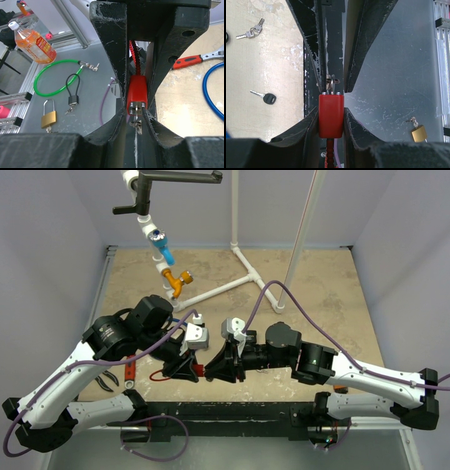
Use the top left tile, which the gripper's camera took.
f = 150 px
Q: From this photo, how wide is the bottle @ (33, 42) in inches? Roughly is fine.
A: 4 inches.
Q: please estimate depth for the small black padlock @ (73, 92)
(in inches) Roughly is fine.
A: 23 inches.
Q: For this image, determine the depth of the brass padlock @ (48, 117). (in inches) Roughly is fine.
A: 21 inches.
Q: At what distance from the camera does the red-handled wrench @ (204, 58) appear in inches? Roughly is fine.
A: 20 inches.
